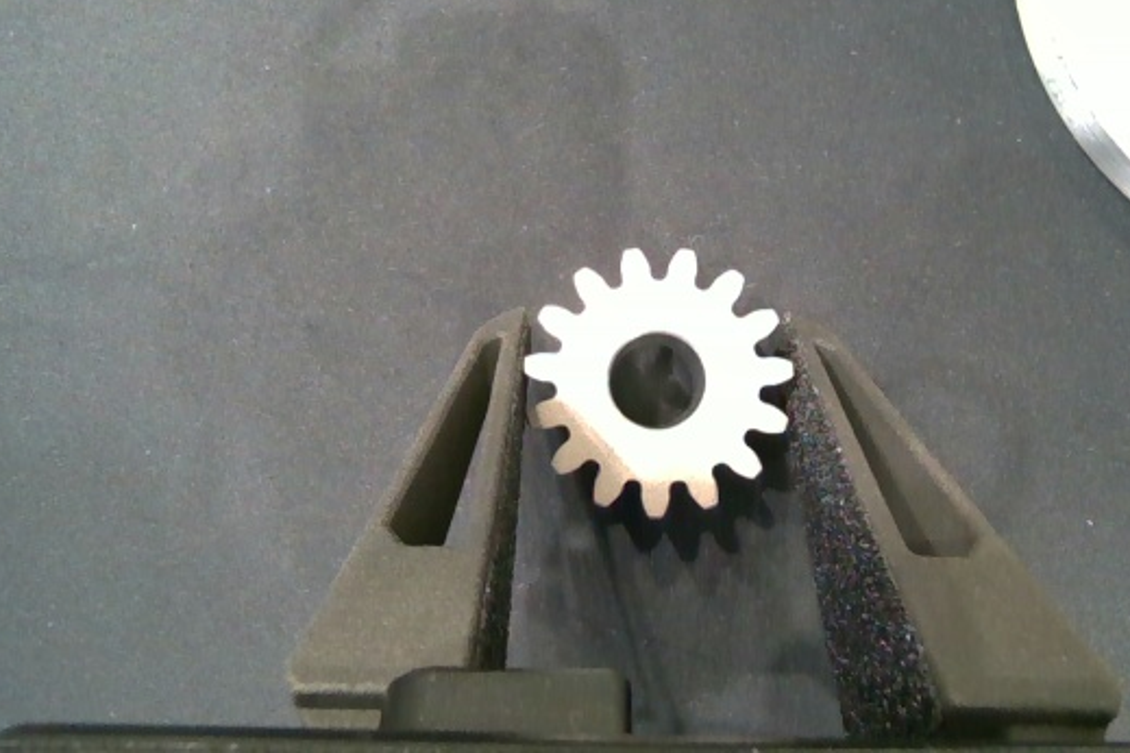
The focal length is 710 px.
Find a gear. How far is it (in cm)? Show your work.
Position in the image: (658, 447)
Endpoints: (538, 402), (778, 359)
Span in the image = √((778 − 538)² + (402 − 359)²) = 244 px
True span ≈ 3.8 cm
Depth = focal length × true span / span in the image = 710 × 3.8 / 244 = 11.1 cm
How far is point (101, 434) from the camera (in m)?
0.139
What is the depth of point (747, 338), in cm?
10.9
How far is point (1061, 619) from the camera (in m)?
0.070
